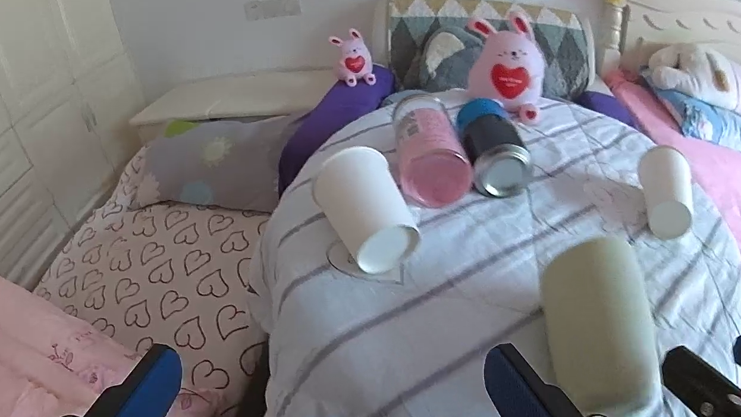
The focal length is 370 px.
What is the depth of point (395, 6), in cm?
101.9
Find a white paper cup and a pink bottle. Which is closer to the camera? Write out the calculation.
White paper cup: at (369, 207), depth ≈ 27.0 cm
Pink bottle: at (434, 151), depth ≈ 30.5 cm
Compare the depths: 27.0 < 30.5
Answer: white paper cup
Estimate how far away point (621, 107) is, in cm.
76.7
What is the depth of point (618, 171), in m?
0.345
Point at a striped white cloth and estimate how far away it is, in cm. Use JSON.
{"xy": [434, 356], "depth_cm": 23.1}
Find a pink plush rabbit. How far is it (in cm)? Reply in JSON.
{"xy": [508, 68], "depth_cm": 42.6}
